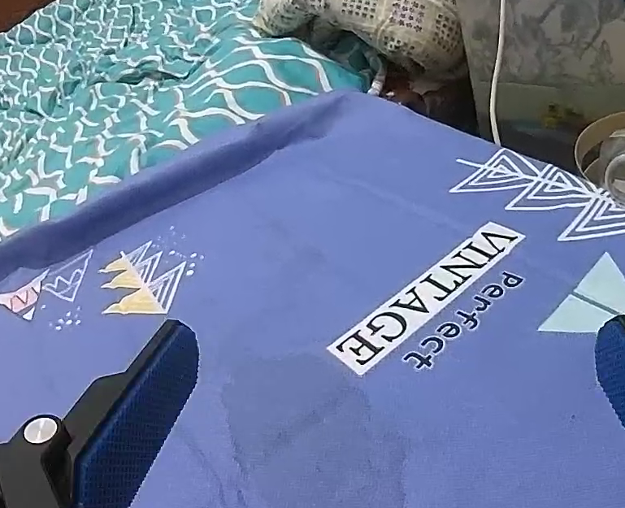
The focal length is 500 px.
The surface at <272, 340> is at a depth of 353 mm.
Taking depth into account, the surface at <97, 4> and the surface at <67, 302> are 1795 mm apart.
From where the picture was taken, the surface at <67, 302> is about 469 mm away.
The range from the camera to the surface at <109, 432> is 78 mm.
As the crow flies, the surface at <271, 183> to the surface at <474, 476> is 389 mm.
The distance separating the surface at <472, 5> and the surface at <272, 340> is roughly 532 mm.
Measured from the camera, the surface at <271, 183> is 545 mm away.
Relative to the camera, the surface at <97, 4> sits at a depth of 1759 mm.
